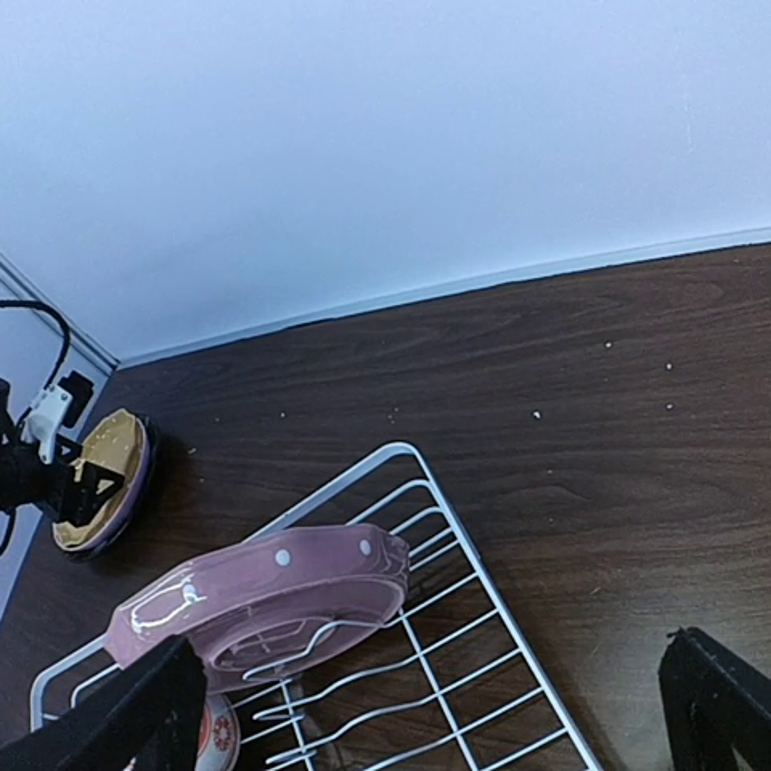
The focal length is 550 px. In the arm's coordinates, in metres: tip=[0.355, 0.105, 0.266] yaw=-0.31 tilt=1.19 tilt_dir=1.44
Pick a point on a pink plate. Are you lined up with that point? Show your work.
Pink plate: at (269, 606)
Going straight down, the gripper lands at: (618, 734)
Error right in the image ≈ -0.131 m
Error up in the image ≈ 0.060 m
Image right, in the arm's axes = (cos(yaw), sin(yaw)) = (cos(-0.31), sin(-0.31)) = (0.952, -0.305)
Image up, in the arm's axes = (-sin(yaw), cos(yaw)) = (0.305, 0.952)
Move = error right × image right + error up × image up = -0.131 × (0.952, -0.305) + 0.060 × (0.305, 0.952) = (-0.106, 0.097) m
Goal = tip + move = (0.355, 0.105) + (-0.106, 0.097) = (0.249, 0.202) m
Length of the move = √((-0.106)² + 0.097²) = 0.144 m
Lined up (within 0.02 m)? 0.144 ≥ 0.02, so no
